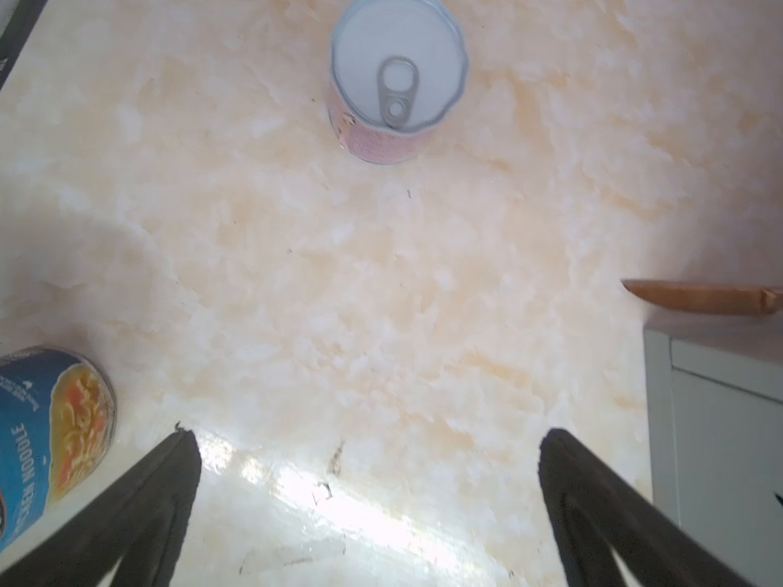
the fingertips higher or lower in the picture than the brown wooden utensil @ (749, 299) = lower
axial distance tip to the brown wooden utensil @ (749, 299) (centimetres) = 15.9
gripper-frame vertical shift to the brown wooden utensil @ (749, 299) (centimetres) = 6.6 down
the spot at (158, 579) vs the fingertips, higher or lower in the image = lower
